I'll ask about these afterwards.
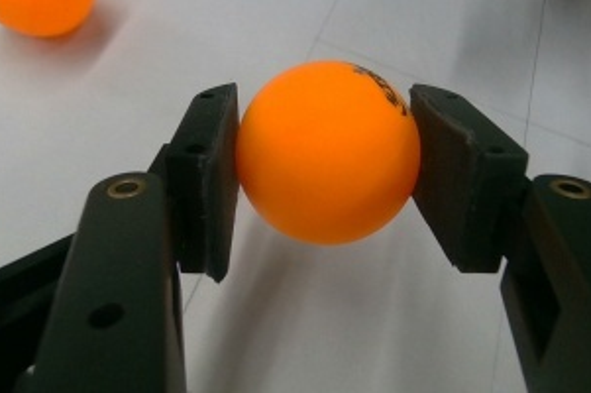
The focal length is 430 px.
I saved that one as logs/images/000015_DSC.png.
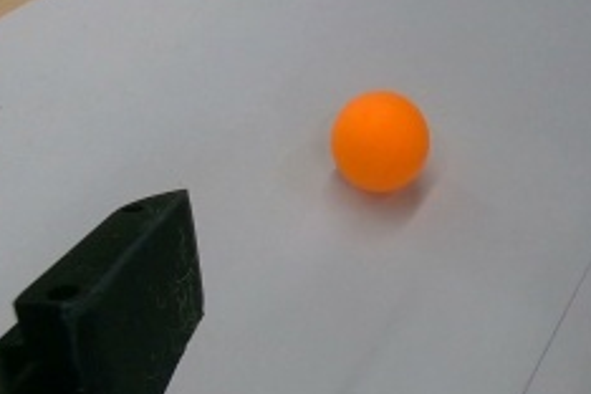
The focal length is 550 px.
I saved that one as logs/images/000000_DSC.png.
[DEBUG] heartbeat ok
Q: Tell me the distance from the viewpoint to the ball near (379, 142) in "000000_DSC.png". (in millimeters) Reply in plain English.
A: It's about 206 mm away.
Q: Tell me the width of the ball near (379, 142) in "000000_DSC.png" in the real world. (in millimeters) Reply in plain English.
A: That'd be about 38 mm.
